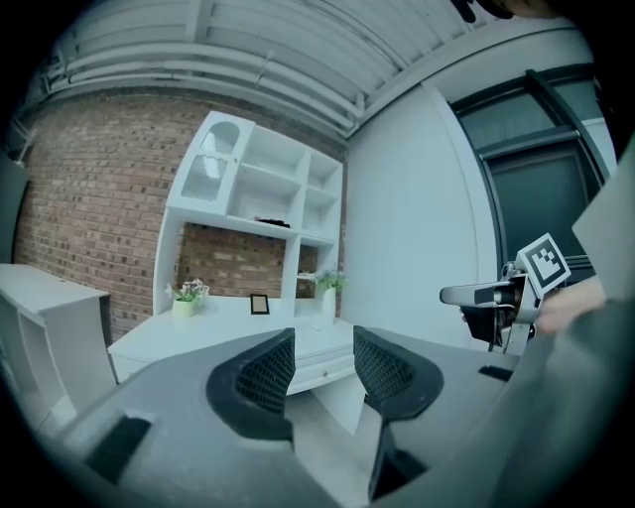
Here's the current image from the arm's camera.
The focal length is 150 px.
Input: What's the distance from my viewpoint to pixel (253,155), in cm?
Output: Somewhere near 93.0 cm.
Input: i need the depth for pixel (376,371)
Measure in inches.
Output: Pixel (376,371) sits about 3.1 in away.
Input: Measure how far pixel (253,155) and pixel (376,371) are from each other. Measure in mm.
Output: Approximately 1291 mm.
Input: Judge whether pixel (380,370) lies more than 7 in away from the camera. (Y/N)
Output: N.
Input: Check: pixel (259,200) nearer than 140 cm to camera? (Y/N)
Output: Y.
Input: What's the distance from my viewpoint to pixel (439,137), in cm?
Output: About 70.3 cm from the camera.
